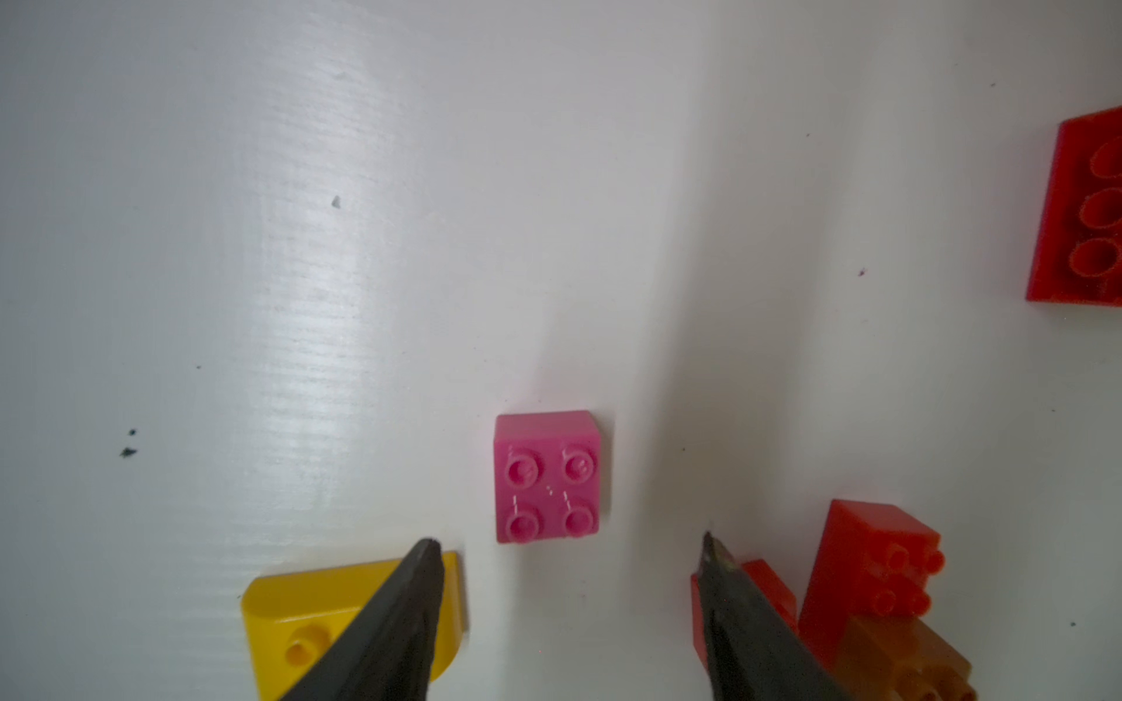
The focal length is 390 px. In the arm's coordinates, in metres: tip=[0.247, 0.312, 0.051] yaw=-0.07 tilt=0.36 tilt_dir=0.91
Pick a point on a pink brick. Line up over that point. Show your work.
Pink brick: at (547, 477)
Where the gripper would land: (554, 522)
Error right in the picture: about -0.002 m
Error up in the picture: about 0.013 m
Picture right, in the arm's axes = (cos(yaw), sin(yaw)) = (cos(-0.07), sin(-0.07)) = (0.998, -0.070)
Picture up, in the arm's axes = (-sin(yaw), cos(yaw)) = (0.070, 0.998)
Move = error right * picture right + error up * picture up = -0.002 * (0.998, -0.070) + 0.013 * (0.070, 0.998) = (-0.001, 0.013) m
Goal = tip + move = (0.247, 0.312) + (-0.001, 0.013) = (0.246, 0.325) m
Distance to move = sqrt((-0.001)^2 + 0.013^2) = 0.013 m
Already lined up (within 0.02 m)? 0.013 < 0.02, so yes
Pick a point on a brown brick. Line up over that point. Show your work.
Brown brick: at (898, 662)
Where the gripper would land: (554, 522)
Error right in the picture: about 0.111 m
Error up in the picture: about -0.048 m
Picture right, in the arm's axes = (cos(yaw), sin(yaw)) = (cos(-0.07), sin(-0.07)) = (0.998, -0.070)
Picture up, in the arm's axes = (-sin(yaw), cos(yaw)) = (0.070, 0.998)
Move = error right * picture right + error up * picture up = 0.111 * (0.998, -0.070) + (-0.048) * (0.070, 0.998) = (0.107, -0.056) m
Goal = tip + move = (0.247, 0.312) + (0.107, -0.056) = (0.354, 0.256) m
Distance to move = sqrt(0.107^2 + (-0.056)^2) = 0.121 m
Already lined up (within 0.02 m)? 0.121 >= 0.02, so no
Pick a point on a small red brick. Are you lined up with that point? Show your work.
Small red brick: at (875, 565)
Where the gripper would land: (554, 522)
Error right in the picture: about 0.115 m
Error up in the picture: about -0.029 m
Picture right, in the arm's axes = (cos(yaw), sin(yaw)) = (cos(-0.07), sin(-0.07)) = (0.998, -0.070)
Picture up, in the arm's axes = (-sin(yaw), cos(yaw)) = (0.070, 0.998)
Move = error right * picture right + error up * picture up = 0.115 * (0.998, -0.070) + (-0.029) * (0.070, 0.998) = (0.113, -0.037) m
Goal = tip + move = (0.247, 0.312) + (0.113, -0.037) = (0.360, 0.275) m
Distance to move = sqrt(0.113^2 + (-0.037)^2) = 0.119 m
Lined up (within 0.02 m)? 0.119 >= 0.02, so no
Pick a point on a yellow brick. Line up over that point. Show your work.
Yellow brick: at (290, 620)
Where the gripper would land: (554, 522)
Error right in the picture: about -0.075 m
Error up in the picture: about -0.023 m
Picture right, in the arm's axes = (cos(yaw), sin(yaw)) = (cos(-0.07), sin(-0.07)) = (0.998, -0.070)
Picture up, in the arm's axes = (-sin(yaw), cos(yaw)) = (0.070, 0.998)
Move = error right * picture right + error up * picture up = -0.075 * (0.998, -0.070) + (-0.023) * (0.070, 0.998) = (-0.076, -0.018) m
Goal = tip + move = (0.247, 0.312) + (-0.076, -0.018) = (0.171, 0.294) m
Distance to move = sqrt((-0.076)^2 + (-0.018)^2) = 0.078 m
Already lined up (within 0.02 m)? 0.078 >= 0.02, so no
